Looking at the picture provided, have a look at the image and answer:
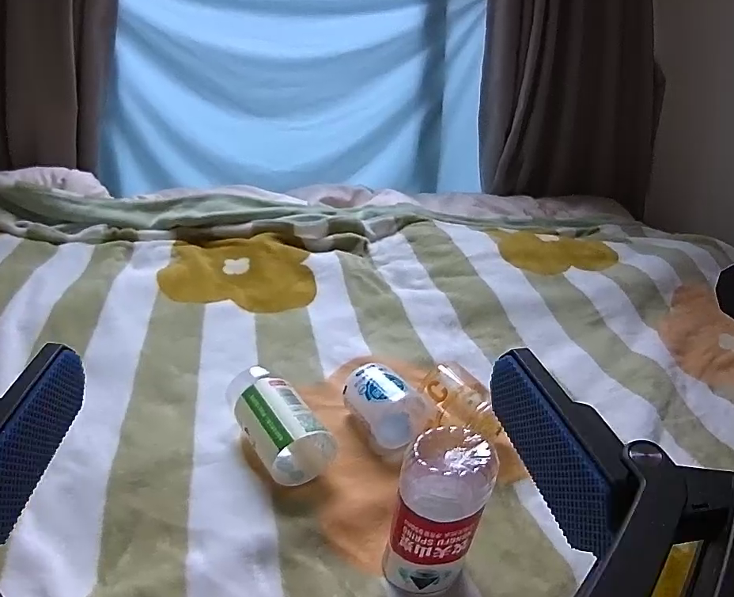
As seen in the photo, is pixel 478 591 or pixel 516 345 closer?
pixel 478 591

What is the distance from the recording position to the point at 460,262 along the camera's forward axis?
0.796 meters

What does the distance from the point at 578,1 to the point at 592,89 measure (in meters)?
0.263

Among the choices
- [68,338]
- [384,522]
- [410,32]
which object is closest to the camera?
[384,522]

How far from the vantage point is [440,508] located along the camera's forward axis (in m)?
0.282

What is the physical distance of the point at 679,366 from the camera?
1.907 feet

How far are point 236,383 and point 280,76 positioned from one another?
1.008 metres

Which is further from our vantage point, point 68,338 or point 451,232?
point 451,232

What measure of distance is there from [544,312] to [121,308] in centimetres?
59.7

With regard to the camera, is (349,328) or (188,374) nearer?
(188,374)

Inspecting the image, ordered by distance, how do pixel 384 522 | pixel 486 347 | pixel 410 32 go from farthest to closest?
pixel 410 32 → pixel 486 347 → pixel 384 522

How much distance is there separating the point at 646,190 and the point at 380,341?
3.830 ft

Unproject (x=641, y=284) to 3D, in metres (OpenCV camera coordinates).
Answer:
(0.462, -0.003, 0.727)

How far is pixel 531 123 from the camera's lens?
3.987 ft

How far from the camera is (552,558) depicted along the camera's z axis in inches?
12.97

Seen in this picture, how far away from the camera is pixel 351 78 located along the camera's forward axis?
1245 mm

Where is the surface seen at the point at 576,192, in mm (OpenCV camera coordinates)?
(646, -295, 1368)

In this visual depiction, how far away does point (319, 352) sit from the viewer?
23.40 inches

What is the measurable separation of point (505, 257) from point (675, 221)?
0.816m

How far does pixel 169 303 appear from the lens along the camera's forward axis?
0.629 meters

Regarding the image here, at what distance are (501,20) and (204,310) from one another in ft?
3.513

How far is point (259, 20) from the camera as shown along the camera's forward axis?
111.2 cm

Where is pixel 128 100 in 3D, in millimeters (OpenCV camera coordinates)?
(-628, -513, 1105)
